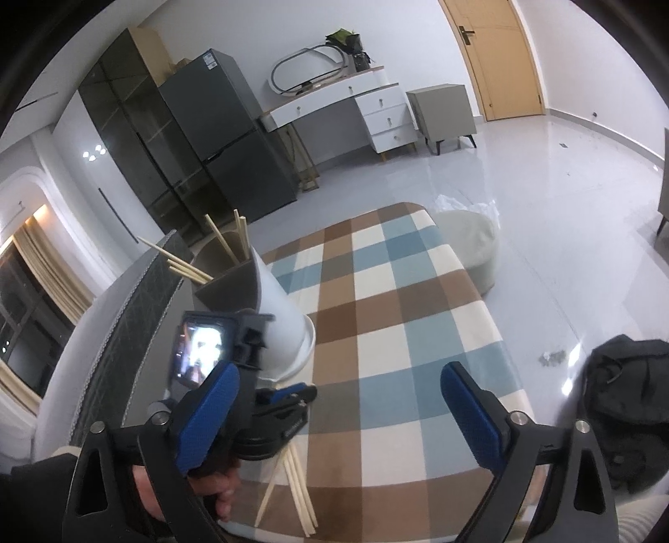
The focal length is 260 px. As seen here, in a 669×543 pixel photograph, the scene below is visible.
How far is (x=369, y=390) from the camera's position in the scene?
27.4 cm

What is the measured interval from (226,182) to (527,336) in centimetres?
197.5

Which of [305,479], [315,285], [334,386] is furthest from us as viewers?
[315,285]

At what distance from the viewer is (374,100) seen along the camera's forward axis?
140.7cm

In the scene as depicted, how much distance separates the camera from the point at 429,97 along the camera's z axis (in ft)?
4.00

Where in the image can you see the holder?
(276,309)

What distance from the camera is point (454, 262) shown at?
0.35 metres

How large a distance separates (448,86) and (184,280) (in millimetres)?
1914

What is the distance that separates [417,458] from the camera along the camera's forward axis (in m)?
0.20

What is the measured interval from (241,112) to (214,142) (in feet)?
0.96

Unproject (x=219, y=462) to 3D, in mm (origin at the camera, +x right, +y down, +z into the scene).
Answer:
(-78, 110, 124)

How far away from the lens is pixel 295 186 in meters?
1.90

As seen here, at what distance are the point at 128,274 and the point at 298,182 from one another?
1.49m

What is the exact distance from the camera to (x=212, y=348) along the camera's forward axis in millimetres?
161

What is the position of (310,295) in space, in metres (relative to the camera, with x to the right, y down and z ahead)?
(-0.052, 0.008, 0.433)

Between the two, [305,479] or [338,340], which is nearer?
[305,479]

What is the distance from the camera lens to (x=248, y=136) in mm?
1459

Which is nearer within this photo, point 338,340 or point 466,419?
point 466,419
